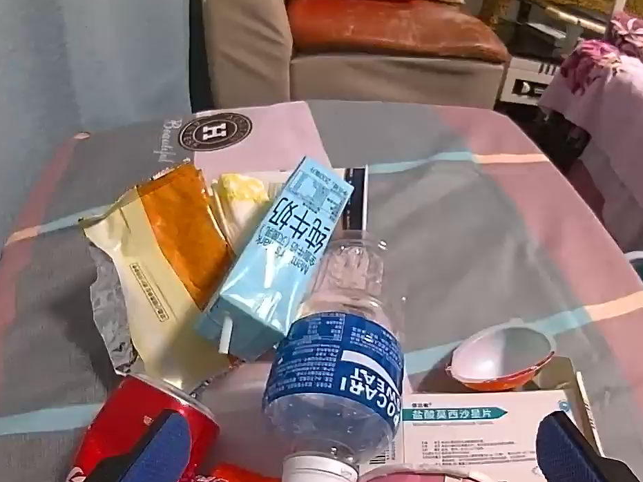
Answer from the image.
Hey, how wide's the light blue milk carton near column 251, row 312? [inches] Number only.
1.5
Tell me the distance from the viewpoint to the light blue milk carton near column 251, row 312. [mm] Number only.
192
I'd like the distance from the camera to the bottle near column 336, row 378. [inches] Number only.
6.8
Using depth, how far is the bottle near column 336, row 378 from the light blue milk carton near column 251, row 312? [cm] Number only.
5.2
